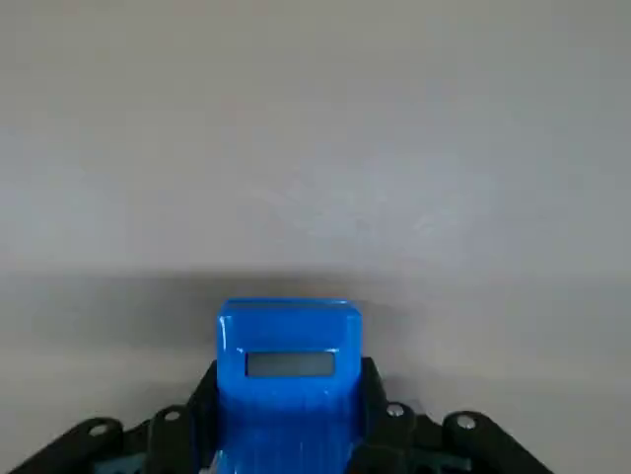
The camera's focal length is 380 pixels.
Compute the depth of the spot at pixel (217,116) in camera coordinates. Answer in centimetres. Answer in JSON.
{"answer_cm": 16.6}

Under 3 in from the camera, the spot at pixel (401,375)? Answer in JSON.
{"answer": false}

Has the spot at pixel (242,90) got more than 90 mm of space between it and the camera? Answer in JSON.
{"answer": true}

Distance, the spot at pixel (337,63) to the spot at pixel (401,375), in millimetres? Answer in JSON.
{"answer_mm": 136}

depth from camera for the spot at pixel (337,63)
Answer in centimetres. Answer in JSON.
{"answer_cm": 16.6}

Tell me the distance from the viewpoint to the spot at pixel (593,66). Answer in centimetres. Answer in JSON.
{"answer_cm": 16.4}

